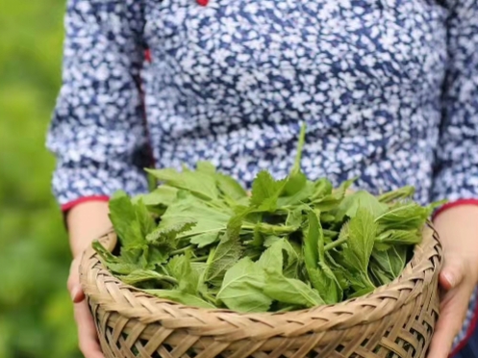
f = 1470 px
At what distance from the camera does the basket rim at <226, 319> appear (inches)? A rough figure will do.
51 in.

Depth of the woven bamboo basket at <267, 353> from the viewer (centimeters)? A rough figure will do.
131 cm.

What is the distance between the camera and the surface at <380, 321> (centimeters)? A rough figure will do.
132 cm.

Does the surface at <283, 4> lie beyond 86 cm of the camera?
Yes.

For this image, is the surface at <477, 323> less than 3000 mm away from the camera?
Yes.

